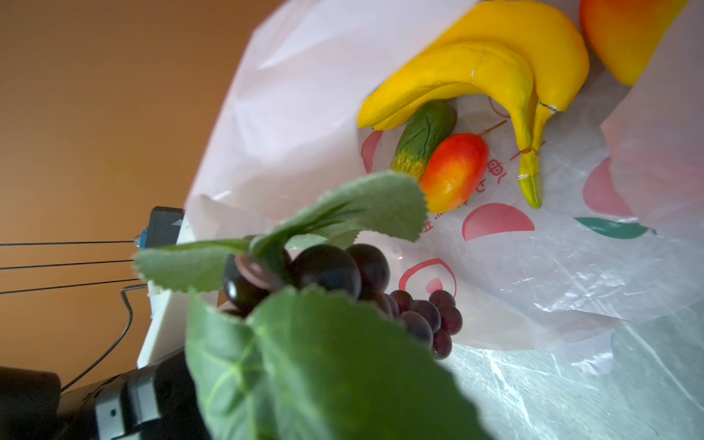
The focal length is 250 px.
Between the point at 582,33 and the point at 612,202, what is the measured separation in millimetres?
126

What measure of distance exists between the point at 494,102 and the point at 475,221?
111mm

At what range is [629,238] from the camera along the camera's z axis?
173mm

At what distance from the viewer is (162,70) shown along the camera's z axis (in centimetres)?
40.4

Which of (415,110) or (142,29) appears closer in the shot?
(415,110)

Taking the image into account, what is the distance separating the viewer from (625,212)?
0.573 ft

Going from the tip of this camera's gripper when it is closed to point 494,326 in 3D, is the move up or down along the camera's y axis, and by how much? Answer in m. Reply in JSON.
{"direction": "down", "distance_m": 0.051}

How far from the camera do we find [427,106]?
26.0 cm

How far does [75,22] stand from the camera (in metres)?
0.34

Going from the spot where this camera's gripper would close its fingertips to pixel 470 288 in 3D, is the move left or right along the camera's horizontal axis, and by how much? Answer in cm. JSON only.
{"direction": "right", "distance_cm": 13.1}

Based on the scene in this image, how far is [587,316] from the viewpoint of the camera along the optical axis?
0.615ft

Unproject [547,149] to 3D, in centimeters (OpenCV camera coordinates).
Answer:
(17.3, -5.1, 21.0)

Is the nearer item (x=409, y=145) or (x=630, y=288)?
(x=630, y=288)

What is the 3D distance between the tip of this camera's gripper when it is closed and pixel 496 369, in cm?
21.8

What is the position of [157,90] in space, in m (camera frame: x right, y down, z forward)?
(-0.308, -0.191, 0.407)

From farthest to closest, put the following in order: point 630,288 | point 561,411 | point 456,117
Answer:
point 456,117 → point 561,411 → point 630,288

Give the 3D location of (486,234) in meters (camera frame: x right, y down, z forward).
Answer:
(0.140, 0.020, 0.242)

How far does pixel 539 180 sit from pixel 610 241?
6.2cm

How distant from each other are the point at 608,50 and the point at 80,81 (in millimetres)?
592

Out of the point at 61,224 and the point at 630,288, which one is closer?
the point at 630,288

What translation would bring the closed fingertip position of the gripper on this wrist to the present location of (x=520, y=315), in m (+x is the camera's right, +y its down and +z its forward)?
(0.158, 0.034, 0.125)

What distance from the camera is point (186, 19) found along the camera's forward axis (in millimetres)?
402

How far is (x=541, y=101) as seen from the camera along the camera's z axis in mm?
186

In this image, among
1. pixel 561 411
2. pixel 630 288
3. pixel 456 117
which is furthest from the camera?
pixel 456 117

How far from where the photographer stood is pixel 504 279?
0.748ft

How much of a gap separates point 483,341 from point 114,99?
0.58 metres

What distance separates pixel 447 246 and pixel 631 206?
0.445ft
